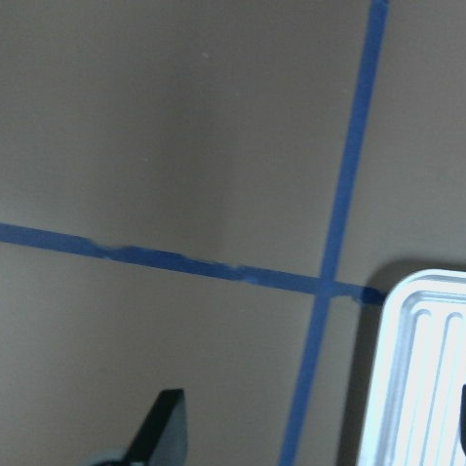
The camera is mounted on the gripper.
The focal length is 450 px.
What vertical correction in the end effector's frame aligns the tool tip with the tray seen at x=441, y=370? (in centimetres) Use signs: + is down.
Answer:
3.9
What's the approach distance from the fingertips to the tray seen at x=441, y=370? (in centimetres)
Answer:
11.4
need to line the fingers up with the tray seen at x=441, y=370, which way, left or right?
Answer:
right
